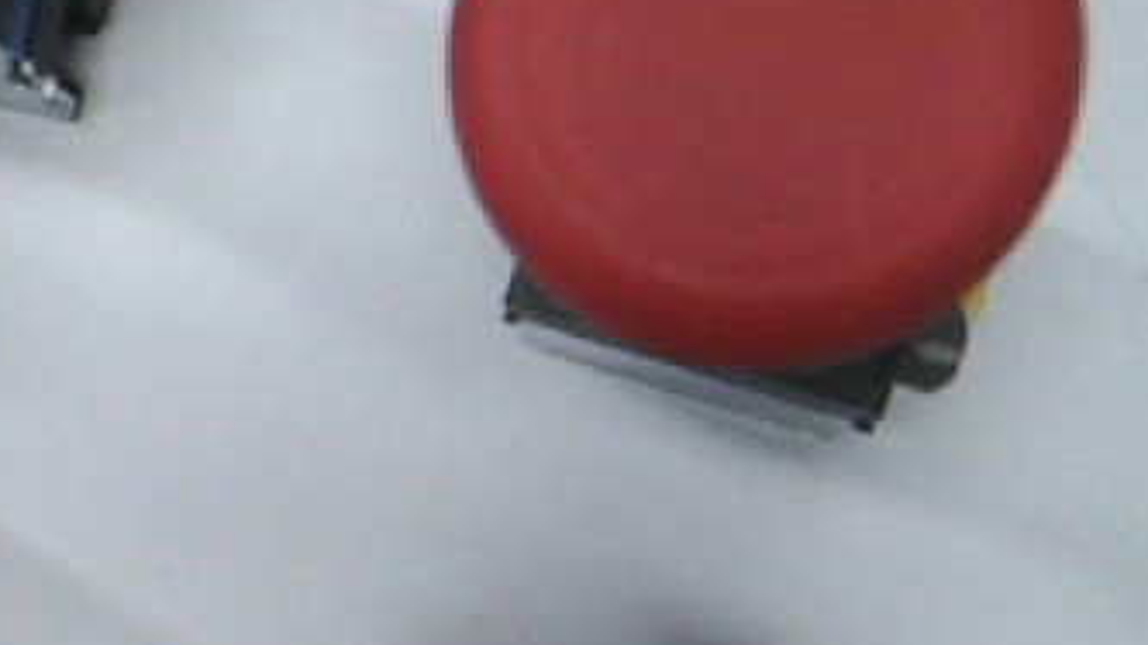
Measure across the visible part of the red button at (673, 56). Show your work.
True span ≈ 3.7 cm
Endpoints: (453, 56), (1080, 56)
Apparent span = 1080 - 453 = 627 px
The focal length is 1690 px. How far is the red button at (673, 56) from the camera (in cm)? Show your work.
Distance = focal length × true span / apparent span = 1690 × 3.7 / 627 = 10.0 cm
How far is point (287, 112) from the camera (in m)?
0.18
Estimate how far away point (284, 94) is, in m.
0.18
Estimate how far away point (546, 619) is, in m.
0.17
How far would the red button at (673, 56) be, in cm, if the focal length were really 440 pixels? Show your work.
Distance = focal length × true span / apparent span = 440 × 3.7 / 627 = 2.6 cm
